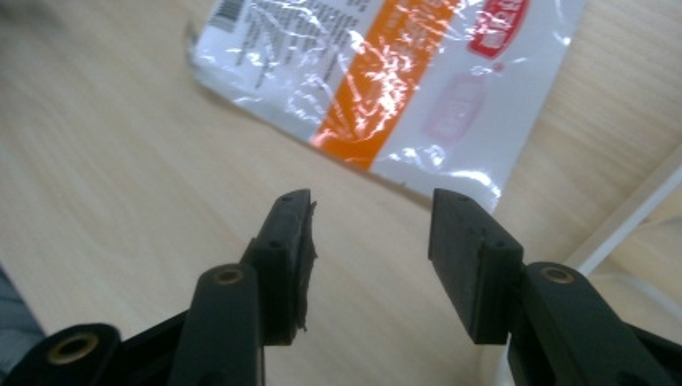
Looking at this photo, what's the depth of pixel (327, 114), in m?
0.195
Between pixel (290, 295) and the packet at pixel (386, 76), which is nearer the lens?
pixel (290, 295)
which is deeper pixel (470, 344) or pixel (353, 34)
pixel (353, 34)
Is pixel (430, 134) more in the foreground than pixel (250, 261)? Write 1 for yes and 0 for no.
0
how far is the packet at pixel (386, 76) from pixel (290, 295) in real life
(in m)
0.155
